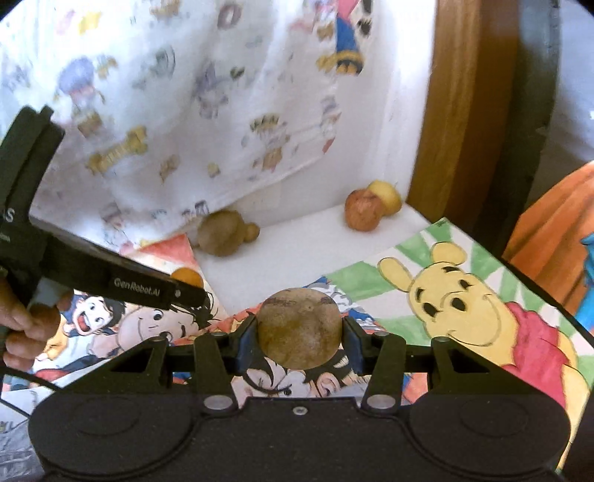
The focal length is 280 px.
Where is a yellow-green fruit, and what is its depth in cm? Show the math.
Location: (382, 190)
Edges: (376, 180), (396, 212)
Span in the image = sqrt((396 - 376)^2 + (212 - 180)^2) = 38 px
Real span: about 6.3 cm
Depth = focal length * real span / span in the image = 280 * 6.3 / 38 = 46.4 cm
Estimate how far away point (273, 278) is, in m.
0.332
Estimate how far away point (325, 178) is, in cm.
42.5
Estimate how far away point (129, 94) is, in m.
0.188
